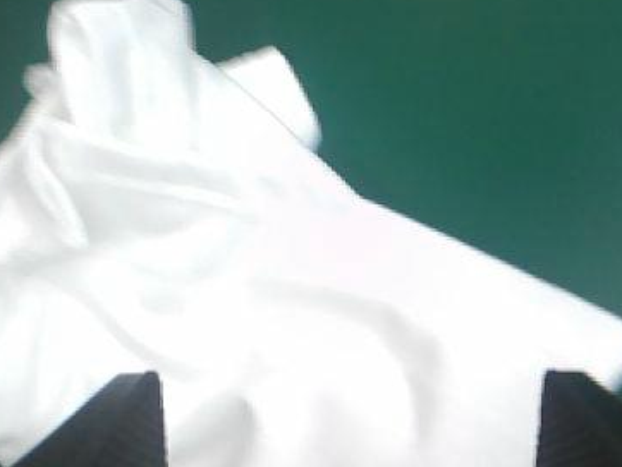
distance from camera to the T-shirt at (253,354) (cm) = 32.2
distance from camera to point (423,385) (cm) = 29.8
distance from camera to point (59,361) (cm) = 32.9
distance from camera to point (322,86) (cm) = 34.9
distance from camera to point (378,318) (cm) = 30.9
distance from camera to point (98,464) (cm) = 9.5
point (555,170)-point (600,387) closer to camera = point (600,387)
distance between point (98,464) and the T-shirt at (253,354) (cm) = 22.8
